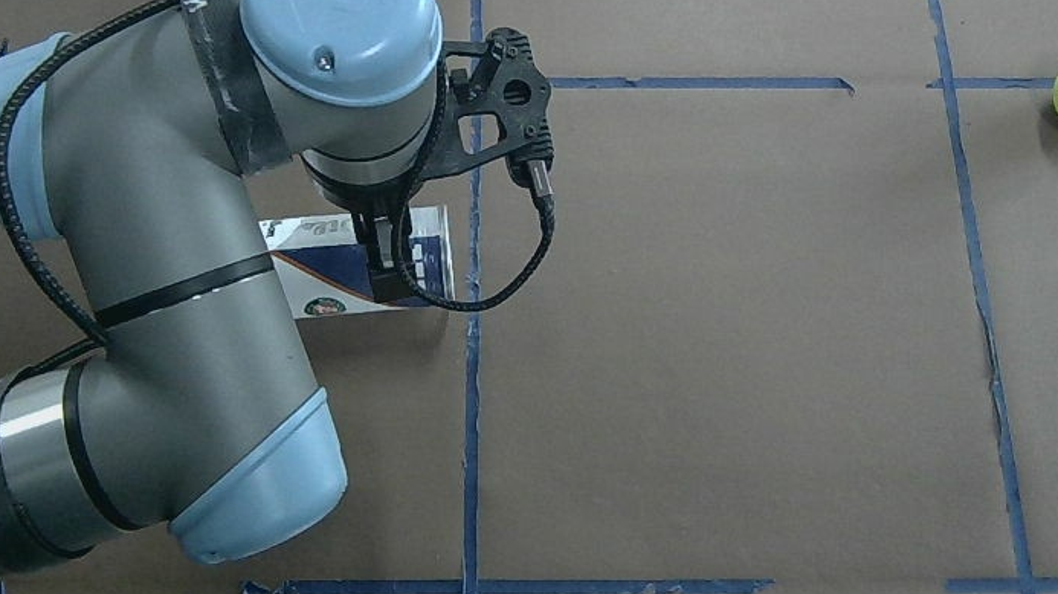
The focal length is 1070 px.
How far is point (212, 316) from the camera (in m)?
0.417
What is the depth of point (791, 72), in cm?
90.1
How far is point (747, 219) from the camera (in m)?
0.856
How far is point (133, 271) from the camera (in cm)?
41.3
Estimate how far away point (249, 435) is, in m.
0.416
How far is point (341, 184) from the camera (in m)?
0.557
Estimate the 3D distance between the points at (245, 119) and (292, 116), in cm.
1.9
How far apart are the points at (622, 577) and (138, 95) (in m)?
0.515
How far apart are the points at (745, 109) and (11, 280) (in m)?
0.604
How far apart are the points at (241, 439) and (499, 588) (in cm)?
39.9
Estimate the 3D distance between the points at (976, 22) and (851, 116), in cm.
14.8
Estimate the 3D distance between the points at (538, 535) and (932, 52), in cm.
51.9
